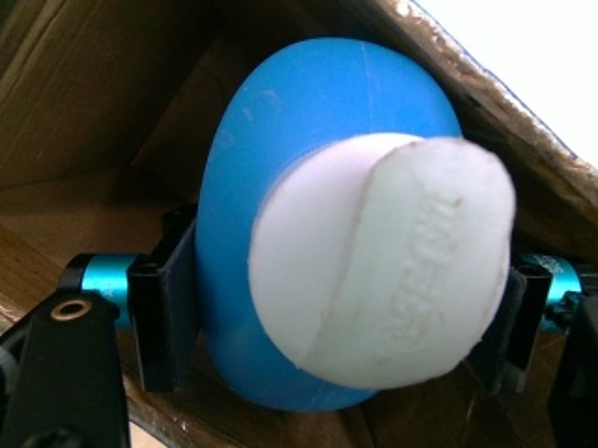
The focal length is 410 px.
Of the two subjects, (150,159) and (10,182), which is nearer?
(10,182)

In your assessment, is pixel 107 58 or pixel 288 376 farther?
pixel 107 58

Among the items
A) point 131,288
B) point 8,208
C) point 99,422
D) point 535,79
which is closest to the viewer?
point 99,422

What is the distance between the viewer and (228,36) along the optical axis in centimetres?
22.3

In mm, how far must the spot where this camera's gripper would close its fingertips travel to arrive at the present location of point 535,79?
192

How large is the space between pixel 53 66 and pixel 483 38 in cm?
21.4

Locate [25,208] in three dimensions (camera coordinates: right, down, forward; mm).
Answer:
(-81, -5, 117)

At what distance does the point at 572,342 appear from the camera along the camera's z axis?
72 millimetres

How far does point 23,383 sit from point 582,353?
0.085m

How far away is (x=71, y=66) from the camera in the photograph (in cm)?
11.0

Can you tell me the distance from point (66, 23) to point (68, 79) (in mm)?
20

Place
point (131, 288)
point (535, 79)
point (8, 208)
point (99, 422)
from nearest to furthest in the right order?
1. point (99, 422)
2. point (131, 288)
3. point (8, 208)
4. point (535, 79)

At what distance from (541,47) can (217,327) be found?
0.238m

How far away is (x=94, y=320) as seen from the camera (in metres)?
0.065

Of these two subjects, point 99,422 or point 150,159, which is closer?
point 99,422

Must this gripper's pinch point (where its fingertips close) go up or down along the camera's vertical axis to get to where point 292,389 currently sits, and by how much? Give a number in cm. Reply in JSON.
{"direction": "down", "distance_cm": 2.7}

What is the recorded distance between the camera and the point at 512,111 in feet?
0.259

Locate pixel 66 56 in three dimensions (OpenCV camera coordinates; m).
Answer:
(-0.062, -0.044, 0.105)

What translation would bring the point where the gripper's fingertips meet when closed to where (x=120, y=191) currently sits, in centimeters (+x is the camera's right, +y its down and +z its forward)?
(-8.7, -2.2, 6.9)

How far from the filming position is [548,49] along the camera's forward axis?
0.227 m

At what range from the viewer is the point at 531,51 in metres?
0.226

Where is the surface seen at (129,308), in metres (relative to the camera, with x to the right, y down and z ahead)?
(-0.032, 0.016, 0.075)

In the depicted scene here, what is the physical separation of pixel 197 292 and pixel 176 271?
12mm

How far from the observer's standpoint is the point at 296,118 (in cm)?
7.2

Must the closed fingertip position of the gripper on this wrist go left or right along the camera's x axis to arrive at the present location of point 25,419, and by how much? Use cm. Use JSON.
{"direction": "left", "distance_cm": 3.9}

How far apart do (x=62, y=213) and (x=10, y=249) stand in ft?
0.112

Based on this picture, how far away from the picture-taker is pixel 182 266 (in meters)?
0.082
